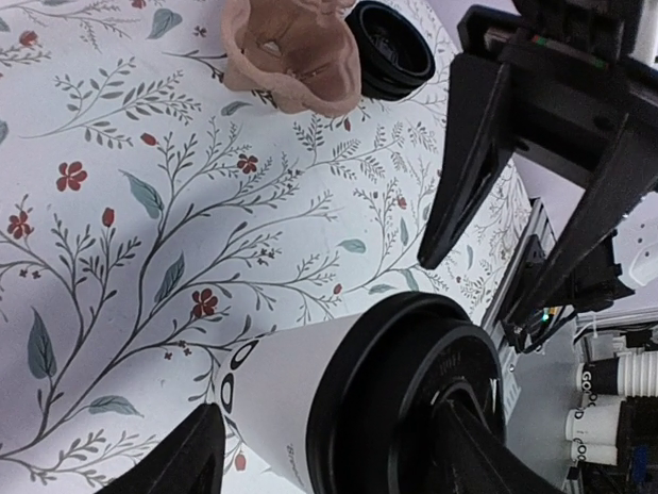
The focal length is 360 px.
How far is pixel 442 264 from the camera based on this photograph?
32.4 centimetres

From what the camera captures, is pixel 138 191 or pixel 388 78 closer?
pixel 138 191

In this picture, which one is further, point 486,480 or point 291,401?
point 291,401

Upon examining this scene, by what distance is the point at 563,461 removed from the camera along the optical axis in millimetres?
505

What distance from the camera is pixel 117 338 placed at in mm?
149

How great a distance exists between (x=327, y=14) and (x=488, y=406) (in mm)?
270

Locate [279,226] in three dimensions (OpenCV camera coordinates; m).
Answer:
(-0.031, -0.013, 0.220)

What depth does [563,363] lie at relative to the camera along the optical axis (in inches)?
20.88

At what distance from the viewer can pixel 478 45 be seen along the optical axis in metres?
0.122

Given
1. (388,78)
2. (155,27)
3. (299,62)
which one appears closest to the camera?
(155,27)

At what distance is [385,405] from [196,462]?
0.049 meters

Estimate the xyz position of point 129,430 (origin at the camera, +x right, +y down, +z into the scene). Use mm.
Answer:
(-96, 89, 141)

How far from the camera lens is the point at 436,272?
316 millimetres

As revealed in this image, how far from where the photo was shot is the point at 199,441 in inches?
3.00

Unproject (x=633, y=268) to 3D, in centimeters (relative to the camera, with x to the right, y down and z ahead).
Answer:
(33.0, 2.6, 29.8)

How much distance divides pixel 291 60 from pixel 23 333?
245 millimetres

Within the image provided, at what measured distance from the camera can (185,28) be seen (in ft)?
0.653

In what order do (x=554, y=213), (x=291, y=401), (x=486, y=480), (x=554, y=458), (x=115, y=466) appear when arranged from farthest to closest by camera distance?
(x=554, y=213), (x=554, y=458), (x=115, y=466), (x=291, y=401), (x=486, y=480)

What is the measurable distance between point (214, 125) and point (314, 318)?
0.440 feet

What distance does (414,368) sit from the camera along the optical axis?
0.088 meters

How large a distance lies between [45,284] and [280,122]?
0.576 feet

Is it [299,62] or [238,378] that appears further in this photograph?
[299,62]

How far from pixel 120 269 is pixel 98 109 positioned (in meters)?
0.088
